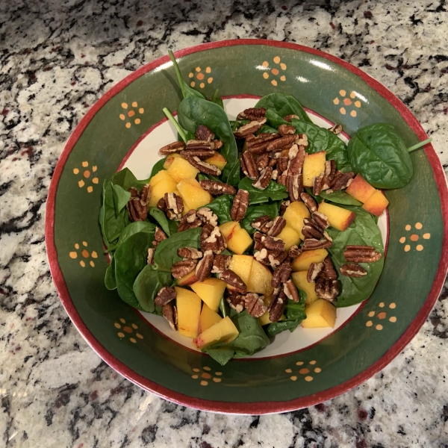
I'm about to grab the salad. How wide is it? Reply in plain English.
Approximately 18.3 cm.
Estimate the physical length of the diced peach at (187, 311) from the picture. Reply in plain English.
My estimate is 2.9 cm.
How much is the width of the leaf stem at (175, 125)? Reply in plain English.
It measures about 0.3 cm.
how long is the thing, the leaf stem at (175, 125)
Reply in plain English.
Probably 2.6 cm.
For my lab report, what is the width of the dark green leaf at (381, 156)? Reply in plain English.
Close to 4.3 cm.
